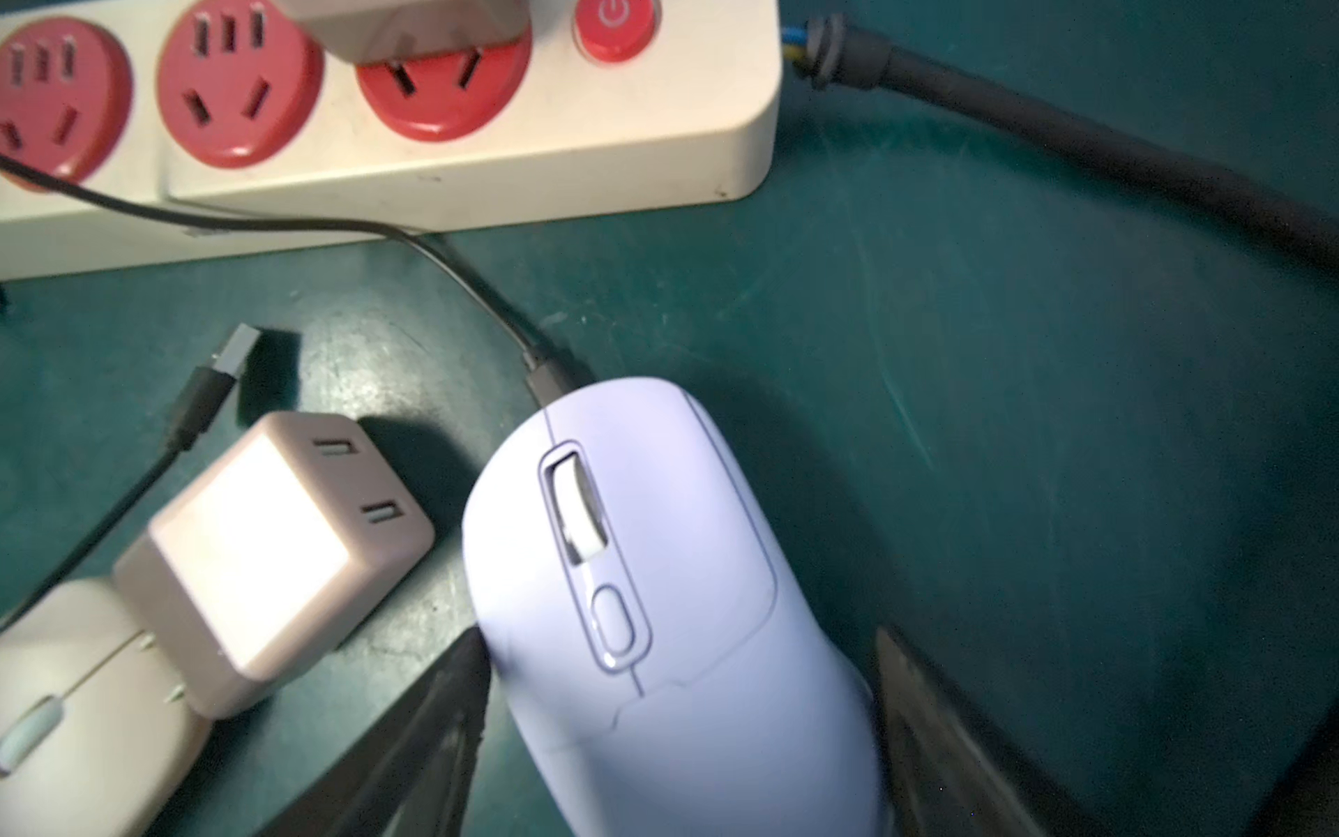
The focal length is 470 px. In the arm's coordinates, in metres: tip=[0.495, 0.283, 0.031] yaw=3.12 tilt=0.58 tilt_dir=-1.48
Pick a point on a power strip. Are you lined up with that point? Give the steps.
Power strip: at (463, 182)
Going straight down, the gripper lands at: (670, 667)
Gap right in the picture: about -0.047 m
Gap up in the picture: about 0.095 m
Picture right, in the arm's axes = (cos(yaw), sin(yaw)) = (cos(3.12), sin(3.12)) = (-1.000, 0.022)
Picture up, in the arm's axes = (-sin(yaw), cos(yaw)) = (-0.022, -1.000)
Move = gap right * picture right + gap up * picture up = -0.047 * (-1.000, 0.022) + 0.095 * (-0.022, -1.000) = (0.045, -0.096) m
New position = tip + move = (0.495, 0.283) + (0.045, -0.096) = (0.540, 0.187) m
Length of the move = sqrt(0.045^2 + (-0.096)^2) = 0.106 m
Lined up (within 0.02 m)? 0.106 >= 0.02, so no
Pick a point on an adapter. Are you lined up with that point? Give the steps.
Adapter: at (406, 29)
Going straight down, the gripper lands at: (670, 667)
Gap right in the picture: about -0.049 m
Gap up in the picture: about 0.113 m
Picture right, in the arm's axes = (cos(yaw), sin(yaw)) = (cos(3.12), sin(3.12)) = (-1.000, 0.022)
Picture up, in the arm's axes = (-sin(yaw), cos(yaw)) = (-0.022, -1.000)
Move = gap right * picture right + gap up * picture up = -0.049 * (-1.000, 0.022) + 0.113 * (-0.022, -1.000) = (0.047, -0.114) m
New position = tip + move = (0.495, 0.283) + (0.047, -0.114) = (0.542, 0.169) m
Length of the move = sqrt(0.047^2 + (-0.114)^2) = 0.123 m
Lined up (within 0.02 m)? 0.123 >= 0.02, so no
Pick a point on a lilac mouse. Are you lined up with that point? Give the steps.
Lilac mouse: at (651, 580)
Going straight down, the gripper lands at: (670, 667)
Gap right in the picture: about -0.002 m
Gap up in the picture: about 0.020 m
Picture right, in the arm's axes = (cos(yaw), sin(yaw)) = (cos(3.12), sin(3.12)) = (-1.000, 0.022)
Picture up, in the arm's axes = (-sin(yaw), cos(yaw)) = (-0.022, -1.000)
Move = gap right * picture right + gap up * picture up = -0.002 * (-1.000, 0.022) + 0.020 * (-0.022, -1.000) = (0.002, -0.020) m
New position = tip + move = (0.495, 0.283) + (0.002, -0.020) = (0.497, 0.263) m
Length of the move = sqrt(0.002^2 + (-0.020)^2) = 0.02010 m
Lined up (within 0.02 m)? 0.02010 >= 0.02, so no
